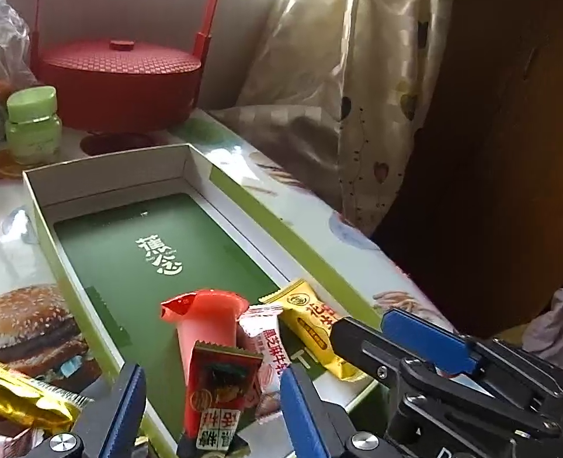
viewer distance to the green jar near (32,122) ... 0.255 m
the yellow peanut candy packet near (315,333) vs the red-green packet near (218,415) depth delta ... 0.069 m
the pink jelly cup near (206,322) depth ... 0.164 m
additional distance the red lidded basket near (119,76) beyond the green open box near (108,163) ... 0.072 m
